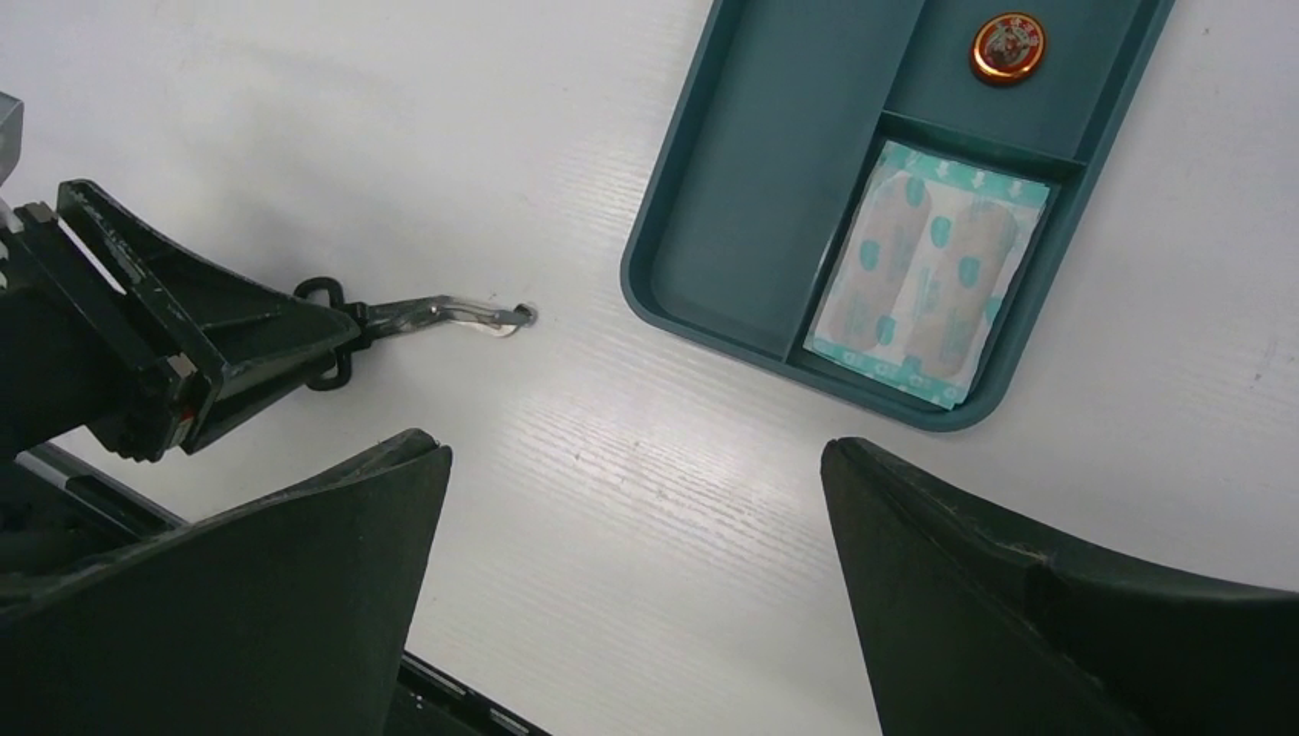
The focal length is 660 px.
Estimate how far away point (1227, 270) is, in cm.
23.6
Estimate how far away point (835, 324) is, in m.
0.27
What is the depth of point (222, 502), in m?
0.39
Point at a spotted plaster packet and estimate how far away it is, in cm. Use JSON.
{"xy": [944, 223], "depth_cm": 25.8}
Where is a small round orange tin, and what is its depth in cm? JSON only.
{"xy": [1008, 49], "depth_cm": 24.9}
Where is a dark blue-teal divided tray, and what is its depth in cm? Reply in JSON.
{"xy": [823, 77], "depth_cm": 27.7}
